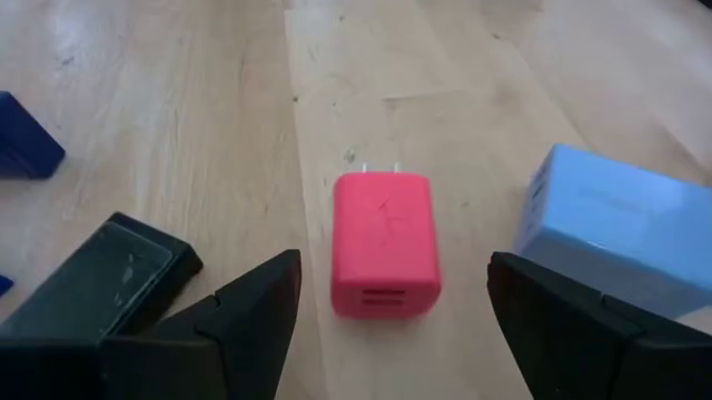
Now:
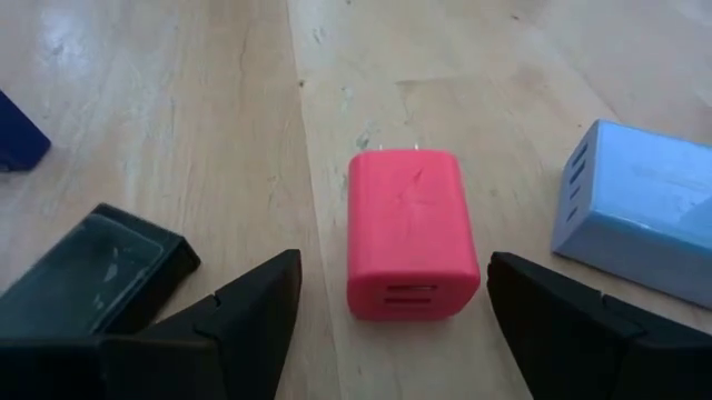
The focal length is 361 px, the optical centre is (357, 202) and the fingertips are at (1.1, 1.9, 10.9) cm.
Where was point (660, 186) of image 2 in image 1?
[604, 207]
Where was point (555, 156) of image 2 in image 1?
[523, 170]
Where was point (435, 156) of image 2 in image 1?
[410, 178]
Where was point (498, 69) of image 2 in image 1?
[477, 87]
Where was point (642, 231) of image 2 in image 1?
[590, 247]
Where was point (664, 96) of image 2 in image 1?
[626, 117]
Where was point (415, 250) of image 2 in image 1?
[388, 261]
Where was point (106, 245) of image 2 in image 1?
[122, 250]
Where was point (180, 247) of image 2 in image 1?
[186, 252]
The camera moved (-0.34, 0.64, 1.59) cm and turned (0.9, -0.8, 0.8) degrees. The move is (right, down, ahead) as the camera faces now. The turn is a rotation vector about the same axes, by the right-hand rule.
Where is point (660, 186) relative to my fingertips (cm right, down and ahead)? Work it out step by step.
Same point in image 1: (604, 207)
Lens distortion: small
Corrected for the turn = (604, 207) rotated by (-0.9, 0.8, -0.8) degrees = (612, 209)
Shift in x = 612 − 660 = -48 px
Pixels from centre = 612 − 357 = 255 px
Depth = (focal length × move right − pixels from centre × move ahead) ÷ shift = (361 × (-0.34) − 255 × 1.59) ÷ (-48) = (-122.74 − 405.45) ÷ (-48) = -528.19 ÷ (-48) = 11.0 cm
Right of the camera = (x − centre x) × depth ÷ focal length = (660 − 357) × 11.0 ÷ 361 = 9.2 cm
Down from the camera = (y − centre y) × depth ÷ focal length = (186 − 202) × 11.0 ÷ 361 = -0.5 cm
Offset = (right, down, depth) − fingertips = (9.2, -0.5, 11.0) − (1.1, 1.9, 10.9) = (8.1, -2.4, 0.1) cm
Would closing now pinch that exact spot? no
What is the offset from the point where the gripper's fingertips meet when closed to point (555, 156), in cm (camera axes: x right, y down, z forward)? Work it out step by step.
Same point in image 1: (523, 170)
Lens distortion: small
Corrected for the turn = (523, 170) rotated by (-0.9, 0.8, -0.8) degrees = (528, 173)
Shift in x = 528 − 555 = -27 px
Pixels from centre = 528 − 357 = 171 px
Depth = (focal length × move right − pixels from centre × move ahead) ÷ shift = (361 × (-0.34) − 171 × 1.59) ÷ (-27) = (-122.74 − 271.89) ÷ (-27) = -394.63 ÷ (-27) = 14.6 cm
Right of the camera = (x − centre x) × depth ÷ focal length = (555 − 357) × 14.6 ÷ 361 = 8.0 cm
Down from the camera = (y − centre y) × depth ÷ focal length = (156 − 202) × 14.6 ÷ 361 = -1.9 cm
Offset = (right, down, depth) − fingertips = (8.0, -1.9, 14.6) − (1.1, 1.9, 10.9) = (6.9, -3.8, 3.7) cm
Would closing now pinch that exact spot? no
